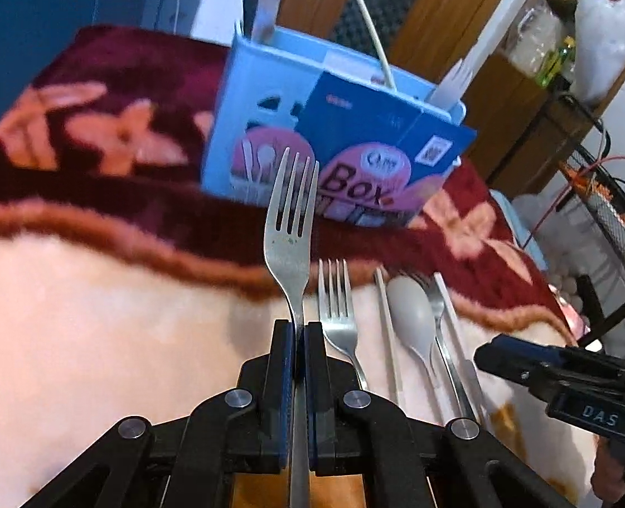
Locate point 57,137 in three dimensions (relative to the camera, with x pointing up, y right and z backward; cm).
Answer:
(8.8, -19.6, -20.1)

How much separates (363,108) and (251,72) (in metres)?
0.065

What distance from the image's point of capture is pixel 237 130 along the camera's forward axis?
191 mm

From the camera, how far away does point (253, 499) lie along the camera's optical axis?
119 mm

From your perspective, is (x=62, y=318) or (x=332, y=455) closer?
(x=332, y=455)

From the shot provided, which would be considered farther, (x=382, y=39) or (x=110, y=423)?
(x=382, y=39)

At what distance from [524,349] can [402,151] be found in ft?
0.499

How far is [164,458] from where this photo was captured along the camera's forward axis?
0.062 meters

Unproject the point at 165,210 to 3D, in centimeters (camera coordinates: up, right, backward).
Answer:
(2.6, -9.0, -19.7)

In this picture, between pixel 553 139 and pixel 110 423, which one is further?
pixel 553 139

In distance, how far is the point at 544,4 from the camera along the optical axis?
2.606ft

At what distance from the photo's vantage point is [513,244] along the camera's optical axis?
406 millimetres

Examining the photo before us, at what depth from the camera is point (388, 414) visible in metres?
0.076

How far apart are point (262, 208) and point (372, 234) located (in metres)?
0.089

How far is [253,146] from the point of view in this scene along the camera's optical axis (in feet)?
0.645

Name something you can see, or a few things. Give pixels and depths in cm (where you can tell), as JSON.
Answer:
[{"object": "steel fork", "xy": [289, 216], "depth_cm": 14.4}, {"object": "wire rack", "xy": [610, 206]}, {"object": "blue utensil box", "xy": [286, 110], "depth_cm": 18.0}]

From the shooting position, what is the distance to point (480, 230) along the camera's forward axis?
389 mm

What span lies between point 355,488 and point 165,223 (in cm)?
17.8
